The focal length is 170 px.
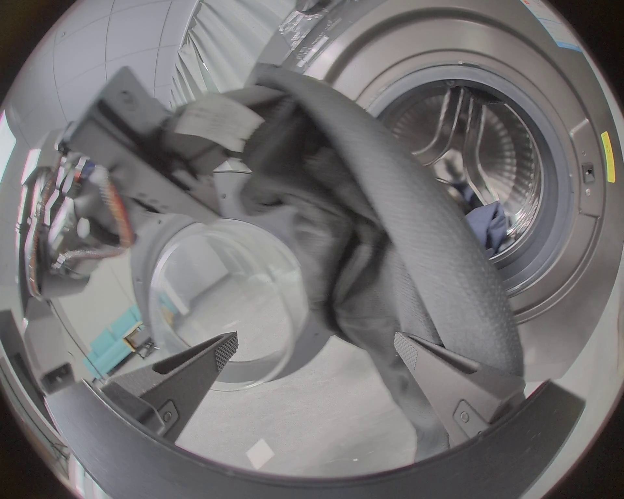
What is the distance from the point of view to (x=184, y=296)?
0.848 feet

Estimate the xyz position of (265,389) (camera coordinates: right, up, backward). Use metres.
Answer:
(-0.193, -0.581, -0.561)

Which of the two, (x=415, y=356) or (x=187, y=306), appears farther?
(x=187, y=306)

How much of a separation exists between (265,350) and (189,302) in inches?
7.09

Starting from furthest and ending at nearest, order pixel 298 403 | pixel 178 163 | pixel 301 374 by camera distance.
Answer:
1. pixel 301 374
2. pixel 298 403
3. pixel 178 163

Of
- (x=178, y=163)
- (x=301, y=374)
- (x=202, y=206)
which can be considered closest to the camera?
(x=178, y=163)

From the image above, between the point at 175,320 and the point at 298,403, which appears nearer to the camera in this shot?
the point at 175,320

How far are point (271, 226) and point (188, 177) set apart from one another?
19.8 centimetres

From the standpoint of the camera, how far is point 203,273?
262 millimetres

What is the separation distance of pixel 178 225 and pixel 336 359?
2.125 ft

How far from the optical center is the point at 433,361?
5.7 centimetres

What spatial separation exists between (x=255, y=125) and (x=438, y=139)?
0.466 meters

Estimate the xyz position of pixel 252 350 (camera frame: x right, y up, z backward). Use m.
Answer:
(-0.124, -0.213, -0.311)

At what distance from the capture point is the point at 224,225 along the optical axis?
256mm

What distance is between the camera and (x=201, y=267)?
0.849 ft

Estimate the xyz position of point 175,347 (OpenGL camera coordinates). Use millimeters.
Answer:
(-282, -203, -257)

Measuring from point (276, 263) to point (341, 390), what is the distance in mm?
486

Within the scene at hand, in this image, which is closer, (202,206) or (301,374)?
(202,206)

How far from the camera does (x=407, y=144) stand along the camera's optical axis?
0.372m

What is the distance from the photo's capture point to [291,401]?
1.542ft

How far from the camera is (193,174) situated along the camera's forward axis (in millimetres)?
76

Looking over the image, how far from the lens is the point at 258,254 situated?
273 mm

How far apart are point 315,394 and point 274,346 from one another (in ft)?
1.115
